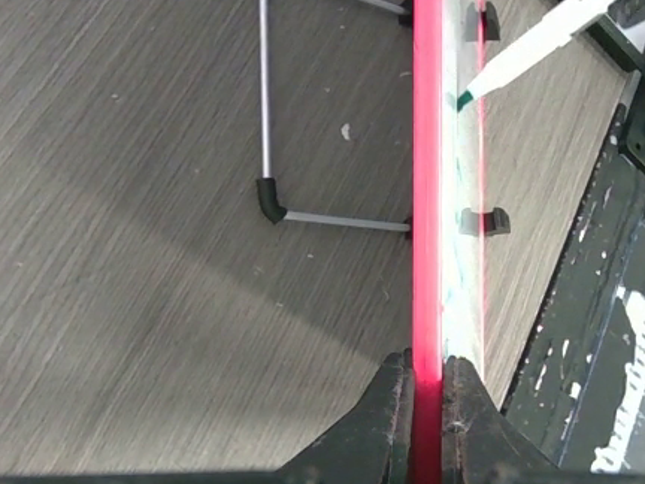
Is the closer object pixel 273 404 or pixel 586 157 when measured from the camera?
pixel 273 404

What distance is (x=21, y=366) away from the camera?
0.320 meters

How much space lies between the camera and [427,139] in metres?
0.130

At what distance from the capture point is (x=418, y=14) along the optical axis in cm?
13.5

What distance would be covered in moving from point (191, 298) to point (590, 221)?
0.318 m

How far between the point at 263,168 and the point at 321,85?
0.068m

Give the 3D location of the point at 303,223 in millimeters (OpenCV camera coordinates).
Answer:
(-9, -10, 390)

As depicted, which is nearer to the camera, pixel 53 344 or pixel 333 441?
pixel 333 441

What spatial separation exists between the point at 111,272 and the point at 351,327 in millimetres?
136

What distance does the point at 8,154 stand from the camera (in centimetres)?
33.3

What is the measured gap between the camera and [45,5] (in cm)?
35.1

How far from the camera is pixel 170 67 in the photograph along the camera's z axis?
0.371 metres

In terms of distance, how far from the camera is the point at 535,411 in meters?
0.443

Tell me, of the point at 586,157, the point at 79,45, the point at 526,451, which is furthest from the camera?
the point at 586,157

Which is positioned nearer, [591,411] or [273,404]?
[273,404]

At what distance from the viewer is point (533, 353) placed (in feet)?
1.480

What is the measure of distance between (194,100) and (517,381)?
11.00 inches

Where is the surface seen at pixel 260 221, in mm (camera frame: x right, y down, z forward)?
(-33, -11, 379)

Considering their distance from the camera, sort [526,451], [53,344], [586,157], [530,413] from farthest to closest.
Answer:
1. [586,157]
2. [530,413]
3. [53,344]
4. [526,451]

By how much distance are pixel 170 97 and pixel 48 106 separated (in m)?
0.058

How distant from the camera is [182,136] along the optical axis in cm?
36.9

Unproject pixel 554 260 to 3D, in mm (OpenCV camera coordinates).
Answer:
(177, 14, 473)

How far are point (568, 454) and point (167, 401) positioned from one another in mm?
289
